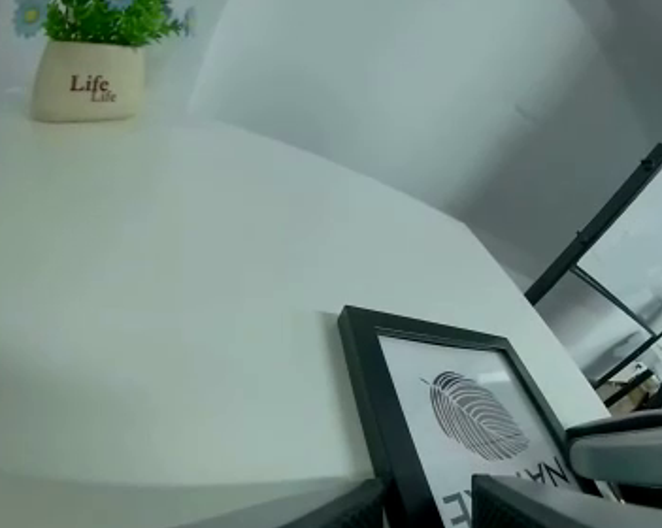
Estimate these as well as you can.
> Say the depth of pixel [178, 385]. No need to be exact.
0.11m from the camera.
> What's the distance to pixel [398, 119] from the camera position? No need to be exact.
0.62m from the camera.
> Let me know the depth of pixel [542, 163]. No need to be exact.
About 0.66m.
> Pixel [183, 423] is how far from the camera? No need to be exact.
About 0.10m.
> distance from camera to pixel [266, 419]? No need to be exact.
0.11m from the camera.
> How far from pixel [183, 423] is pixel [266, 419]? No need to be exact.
The distance is about 0.03m.
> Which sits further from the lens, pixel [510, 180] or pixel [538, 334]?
Pixel [510, 180] is the more distant one.
